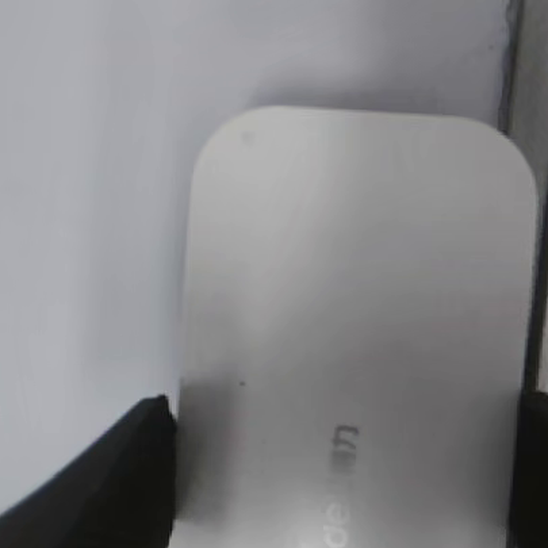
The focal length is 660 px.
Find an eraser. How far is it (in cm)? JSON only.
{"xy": [359, 393], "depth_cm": 11.3}
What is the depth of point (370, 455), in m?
0.113
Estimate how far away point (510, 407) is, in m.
0.115
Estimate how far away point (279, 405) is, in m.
0.113
